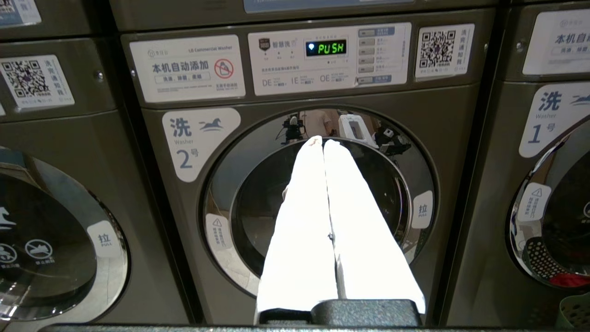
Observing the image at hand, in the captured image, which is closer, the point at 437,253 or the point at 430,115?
the point at 430,115

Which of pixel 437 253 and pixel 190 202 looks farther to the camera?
pixel 437 253

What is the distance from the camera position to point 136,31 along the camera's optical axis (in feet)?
1.673

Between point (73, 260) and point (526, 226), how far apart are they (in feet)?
3.548

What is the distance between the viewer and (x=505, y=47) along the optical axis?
1.883ft

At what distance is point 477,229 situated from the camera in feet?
2.445

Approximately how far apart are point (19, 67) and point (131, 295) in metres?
0.572

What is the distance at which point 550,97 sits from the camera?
0.577 m

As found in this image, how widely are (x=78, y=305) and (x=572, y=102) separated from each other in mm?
1199

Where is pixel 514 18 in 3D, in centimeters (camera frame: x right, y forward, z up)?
(39.7, 54.9, 27.4)

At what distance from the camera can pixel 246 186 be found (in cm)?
64.7

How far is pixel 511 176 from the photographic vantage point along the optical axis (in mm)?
661

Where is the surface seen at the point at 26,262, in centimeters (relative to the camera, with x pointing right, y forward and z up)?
(-64.5, 72.0, -22.4)

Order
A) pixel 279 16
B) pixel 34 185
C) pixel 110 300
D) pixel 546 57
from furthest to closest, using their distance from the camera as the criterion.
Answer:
1. pixel 110 300
2. pixel 34 185
3. pixel 546 57
4. pixel 279 16

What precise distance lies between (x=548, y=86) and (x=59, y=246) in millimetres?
1094

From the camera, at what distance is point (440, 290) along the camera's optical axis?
0.903 meters

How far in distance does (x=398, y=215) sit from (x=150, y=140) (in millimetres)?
582

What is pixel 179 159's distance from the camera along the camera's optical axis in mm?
606

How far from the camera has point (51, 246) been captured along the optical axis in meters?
0.705

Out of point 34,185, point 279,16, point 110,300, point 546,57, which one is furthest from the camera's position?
point 110,300

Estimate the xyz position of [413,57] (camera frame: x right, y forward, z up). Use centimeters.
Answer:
(21.1, 54.7, 20.1)

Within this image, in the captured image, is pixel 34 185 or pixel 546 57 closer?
pixel 546 57

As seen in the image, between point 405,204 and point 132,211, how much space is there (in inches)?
24.48
